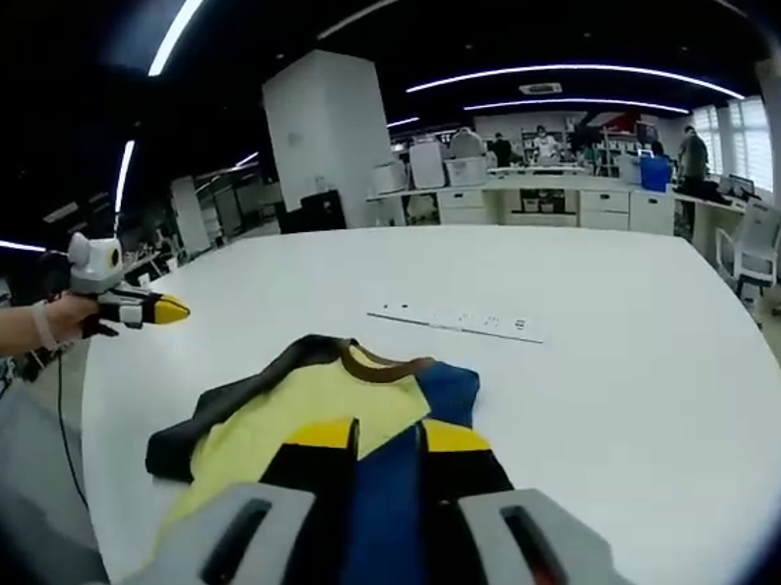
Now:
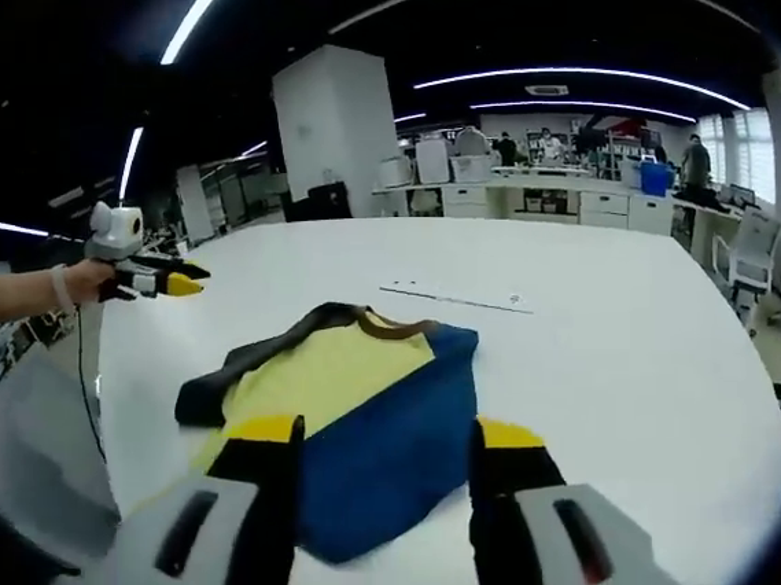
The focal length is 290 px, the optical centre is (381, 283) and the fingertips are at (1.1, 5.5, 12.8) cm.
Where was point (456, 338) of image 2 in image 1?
[453, 382]
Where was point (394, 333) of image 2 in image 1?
[381, 373]
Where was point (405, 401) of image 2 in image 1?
[396, 465]
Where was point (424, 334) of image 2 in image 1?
[416, 376]
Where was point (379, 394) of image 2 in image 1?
[367, 457]
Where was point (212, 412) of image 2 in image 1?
[181, 467]
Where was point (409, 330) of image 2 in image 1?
[399, 370]
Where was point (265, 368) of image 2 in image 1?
[237, 417]
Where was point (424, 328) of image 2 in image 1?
[416, 369]
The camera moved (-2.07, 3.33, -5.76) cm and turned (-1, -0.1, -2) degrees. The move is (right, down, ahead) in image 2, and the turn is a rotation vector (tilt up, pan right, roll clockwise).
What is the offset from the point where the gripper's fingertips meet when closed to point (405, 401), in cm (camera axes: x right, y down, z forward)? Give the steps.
Same point in image 1: (396, 465)
Lens distortion: too large to triangulate
Estimated depth ≈ 26.6 cm
Right of the camera ≈ 2.4 cm
Down from the camera ≈ 11.5 cm
From the fingertips = (right, down, depth) − fingertips = (2.4, 11.5, 26.6) − (1.1, 5.5, 12.8) = (1.3, 6.0, 13.8) cm
Between the fingers? no
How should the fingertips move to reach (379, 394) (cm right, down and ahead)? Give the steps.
Same point in image 1: (367, 457)
Lens distortion: too large to triangulate
Estimated depth ≈ 27.1 cm
Right of the camera ≈ -0.2 cm
Down from the camera ≈ 10.9 cm
From the fingertips = (right, down, depth) − fingertips = (-0.2, 10.9, 27.1) − (1.1, 5.5, 12.8) = (-1.3, 5.4, 14.3) cm
Between the fingers? no
